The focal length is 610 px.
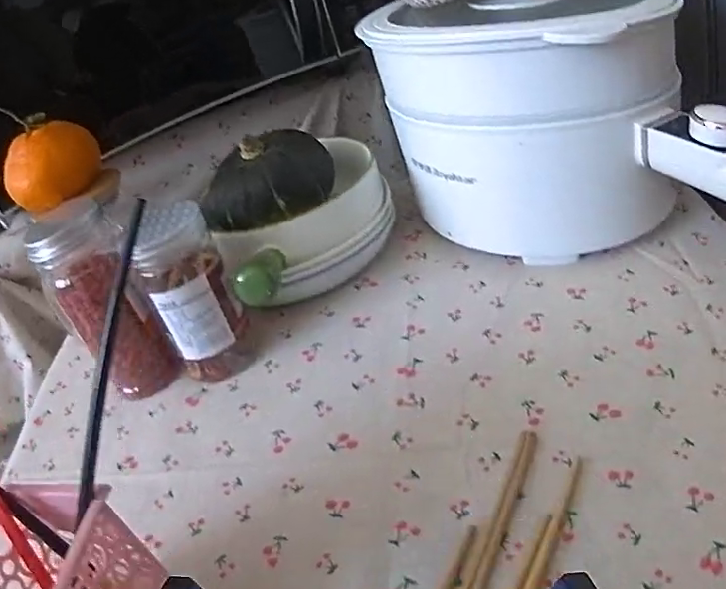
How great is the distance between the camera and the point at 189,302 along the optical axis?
1.248 feet

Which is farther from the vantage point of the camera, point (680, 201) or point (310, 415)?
point (680, 201)

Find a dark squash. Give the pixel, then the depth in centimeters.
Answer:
[272,176], 43.9 centimeters

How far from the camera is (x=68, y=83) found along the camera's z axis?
50.7 centimetres

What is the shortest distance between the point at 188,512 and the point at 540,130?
1.020 feet

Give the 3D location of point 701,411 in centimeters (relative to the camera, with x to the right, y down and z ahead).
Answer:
(18.6, 5.7, 29.6)

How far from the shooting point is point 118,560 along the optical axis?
229 mm

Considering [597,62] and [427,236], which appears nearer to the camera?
[597,62]

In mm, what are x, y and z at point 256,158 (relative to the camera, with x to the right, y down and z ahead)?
(-80, -105, 453)

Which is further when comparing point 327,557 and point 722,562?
point 327,557

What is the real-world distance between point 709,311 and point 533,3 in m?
0.238

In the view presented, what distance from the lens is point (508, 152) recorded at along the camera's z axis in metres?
0.375

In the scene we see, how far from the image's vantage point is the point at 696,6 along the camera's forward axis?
445 mm

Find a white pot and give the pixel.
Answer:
(533, 136)

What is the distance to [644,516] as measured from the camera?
0.257 m

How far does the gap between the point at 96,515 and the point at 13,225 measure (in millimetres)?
498

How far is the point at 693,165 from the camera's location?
32.7 centimetres

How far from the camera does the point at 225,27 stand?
544 mm

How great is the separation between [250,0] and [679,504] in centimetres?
54.4
